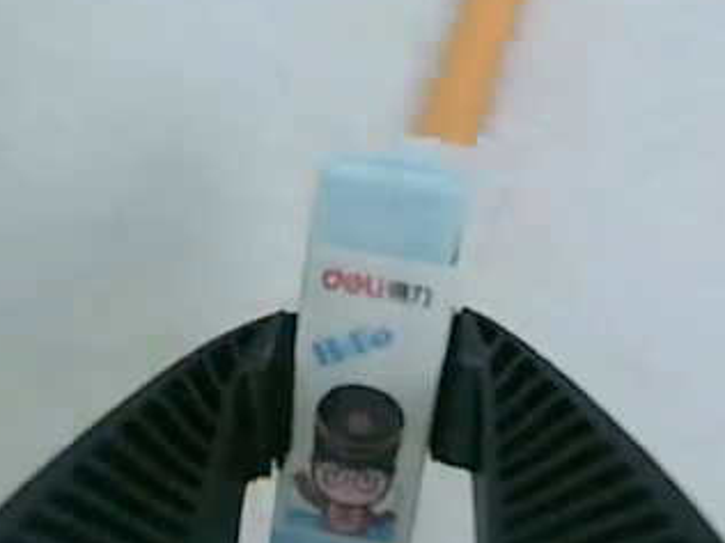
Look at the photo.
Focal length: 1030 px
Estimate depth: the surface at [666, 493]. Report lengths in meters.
about 0.101 m
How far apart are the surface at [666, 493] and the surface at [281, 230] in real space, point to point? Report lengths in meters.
about 0.118 m
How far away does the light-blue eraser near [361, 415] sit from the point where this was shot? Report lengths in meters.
about 0.132 m
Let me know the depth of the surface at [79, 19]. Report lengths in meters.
about 0.202 m
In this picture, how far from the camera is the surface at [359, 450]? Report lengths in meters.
about 0.134 m
